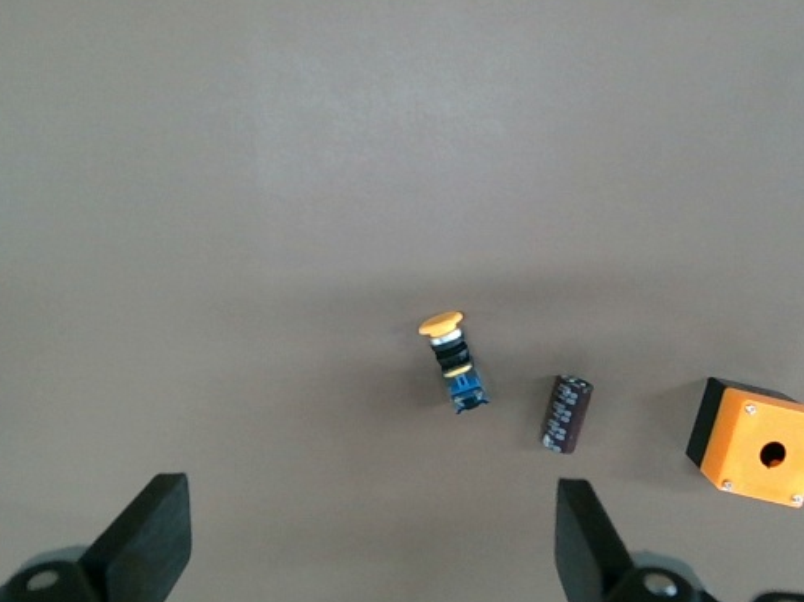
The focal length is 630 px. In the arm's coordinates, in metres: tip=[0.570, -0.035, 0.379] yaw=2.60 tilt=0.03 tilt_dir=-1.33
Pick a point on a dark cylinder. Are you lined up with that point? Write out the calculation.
Dark cylinder: at (570, 411)
Going straight down, the gripper lands at: (411, 292)
Error right in the image: about 0.132 m
Error up in the image: about -0.099 m
Image right, in the arm's axes = (cos(yaw), sin(yaw)) = (cos(2.60), sin(2.60)) = (-0.857, 0.516)
Image up, in the arm's axes = (-sin(yaw), cos(yaw)) = (-0.516, -0.857)
Move = error right * image right + error up * image up = 0.132 * (-0.857, 0.516) + (-0.099) * (-0.516, -0.857) = (-0.062, 0.153) m
New position = tip + move = (0.570, -0.035) + (-0.062, 0.153) = (0.508, 0.118) m
Distance to move = sqrt((-0.062)^2 + 0.153^2) = 0.165 m
Lined up (within 0.02 m)? 0.165 >= 0.02, so no
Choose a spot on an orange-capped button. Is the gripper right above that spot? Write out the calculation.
Orange-capped button: at (450, 358)
Going straight down, the gripper lands at: (411, 292)
Error right in the image: about 0.032 m
Error up in the image: about -0.051 m
Image right, in the arm's axes = (cos(yaw), sin(yaw)) = (cos(2.60), sin(2.60)) = (-0.857, 0.516)
Image up, in the arm's axes = (-sin(yaw), cos(yaw)) = (-0.516, -0.857)
Move = error right * image right + error up * image up = 0.032 * (-0.857, 0.516) + (-0.051) * (-0.516, -0.857) = (-0.001, 0.060) m
New position = tip + move = (0.570, -0.035) + (-0.001, 0.060) = (0.569, 0.025) m
Distance to move = sqrt((-0.001)^2 + 0.060^2) = 0.060 m
Lined up (within 0.02 m)? 0.060 >= 0.02, so no
